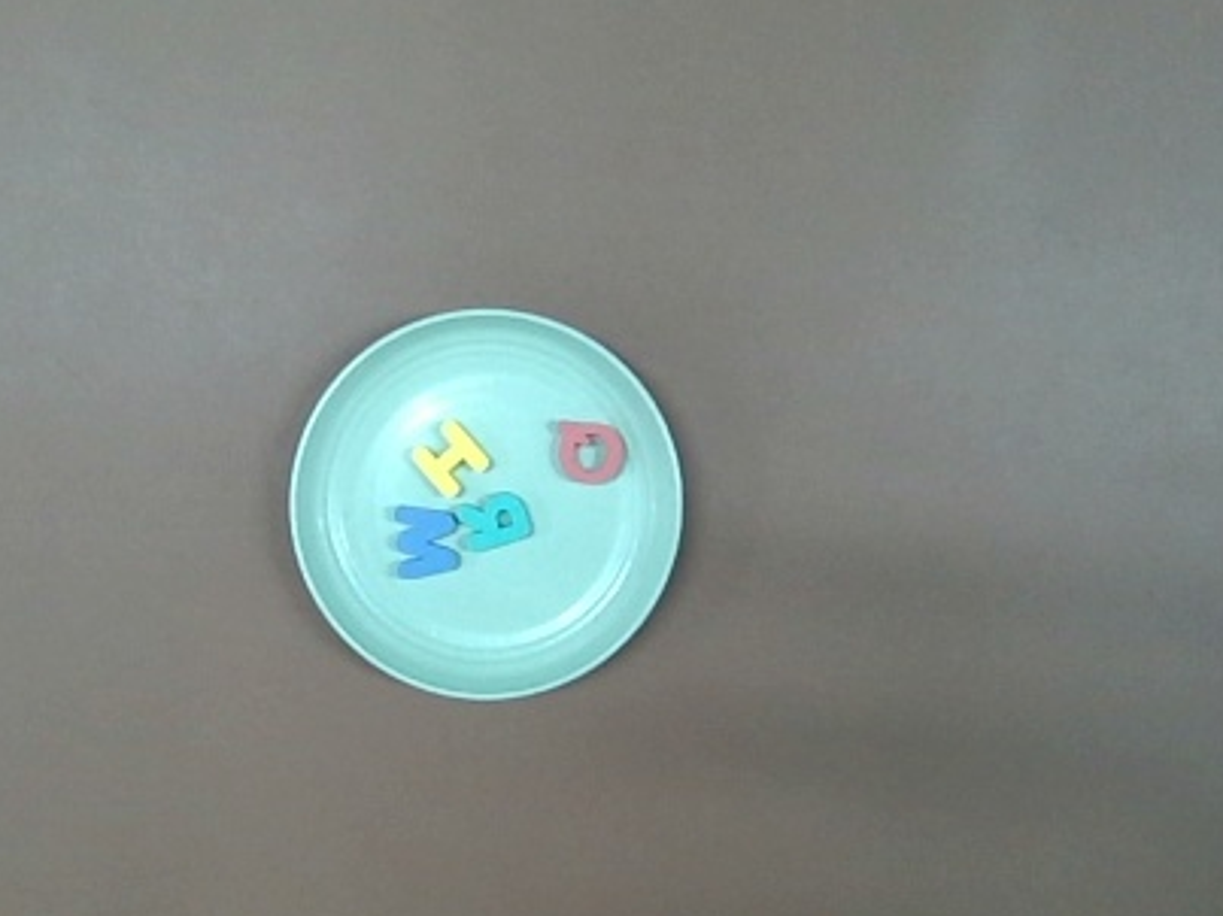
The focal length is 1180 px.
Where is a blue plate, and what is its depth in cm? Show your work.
Location: (484, 471)
Opposite edges: (289, 505), (681, 505)
Size in pixels = 681 - 289 = 392 px
Actual size ≈ 20.0 cm
Distance = focal length × actual size / size in pixels = 1180 × 20.0 / 392 = 60.2 cm
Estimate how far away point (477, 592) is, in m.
0.627
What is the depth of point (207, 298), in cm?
61.0
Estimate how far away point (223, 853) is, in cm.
66.0
